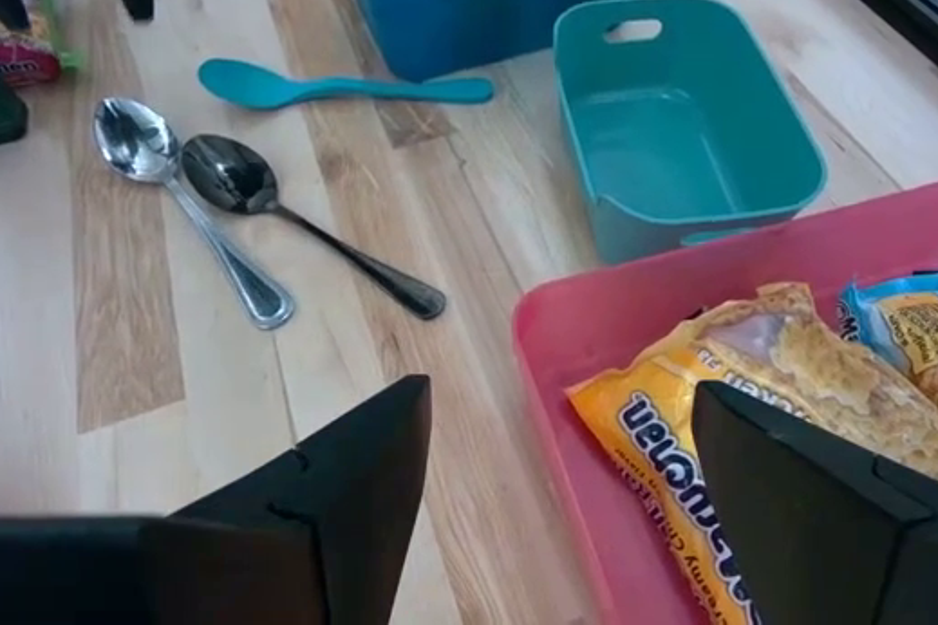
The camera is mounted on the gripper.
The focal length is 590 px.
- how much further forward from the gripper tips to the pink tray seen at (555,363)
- 0.141 m
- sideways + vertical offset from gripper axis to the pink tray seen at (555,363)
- right by 0.010 m; down by 0.062 m
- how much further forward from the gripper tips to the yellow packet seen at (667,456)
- 0.091 m
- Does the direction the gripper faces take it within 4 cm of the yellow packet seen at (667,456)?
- no
